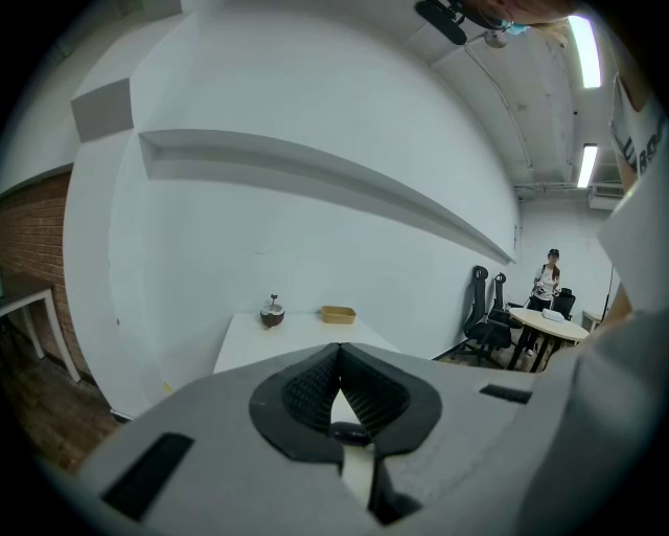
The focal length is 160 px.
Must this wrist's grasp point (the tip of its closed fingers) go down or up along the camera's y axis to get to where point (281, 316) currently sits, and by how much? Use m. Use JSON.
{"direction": "down", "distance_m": 0.161}

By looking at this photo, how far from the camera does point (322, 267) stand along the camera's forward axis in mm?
813

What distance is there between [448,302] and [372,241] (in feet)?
3.886

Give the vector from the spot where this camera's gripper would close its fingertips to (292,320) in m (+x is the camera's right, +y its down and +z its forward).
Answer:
(-0.215, 0.202, 0.596)

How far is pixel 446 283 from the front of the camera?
1332 millimetres

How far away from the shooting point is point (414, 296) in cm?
114.7

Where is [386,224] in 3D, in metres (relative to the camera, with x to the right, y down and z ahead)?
(0.309, -0.260, 0.938)

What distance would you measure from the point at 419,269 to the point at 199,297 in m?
1.385

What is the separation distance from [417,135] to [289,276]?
3.864 ft

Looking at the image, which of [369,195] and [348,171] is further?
[369,195]

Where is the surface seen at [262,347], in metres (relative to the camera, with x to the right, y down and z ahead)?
(-0.250, 0.274, 0.476)

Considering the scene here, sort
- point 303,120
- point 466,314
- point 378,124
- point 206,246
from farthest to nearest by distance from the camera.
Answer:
point 466,314 → point 378,124 → point 206,246 → point 303,120

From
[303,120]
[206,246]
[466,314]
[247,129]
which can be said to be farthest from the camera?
[466,314]

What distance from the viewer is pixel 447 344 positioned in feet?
5.295

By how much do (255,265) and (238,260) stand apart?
8.0 centimetres

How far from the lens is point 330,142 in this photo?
1.915 ft

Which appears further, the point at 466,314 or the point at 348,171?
the point at 466,314

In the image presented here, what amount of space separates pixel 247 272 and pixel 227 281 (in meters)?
0.102

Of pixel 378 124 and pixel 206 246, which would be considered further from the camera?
pixel 378 124

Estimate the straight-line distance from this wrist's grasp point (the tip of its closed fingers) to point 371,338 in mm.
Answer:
621

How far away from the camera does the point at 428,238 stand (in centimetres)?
112.4

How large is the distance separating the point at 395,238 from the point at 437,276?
0.626 meters

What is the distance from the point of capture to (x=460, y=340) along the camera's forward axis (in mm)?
1788

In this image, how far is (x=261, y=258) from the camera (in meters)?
0.691

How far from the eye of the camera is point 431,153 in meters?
0.850

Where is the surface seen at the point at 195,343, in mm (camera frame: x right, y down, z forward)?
(-711, 393, 597)

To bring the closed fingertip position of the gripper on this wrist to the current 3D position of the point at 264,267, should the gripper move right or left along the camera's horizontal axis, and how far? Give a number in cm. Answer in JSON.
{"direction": "left", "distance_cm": 34.2}
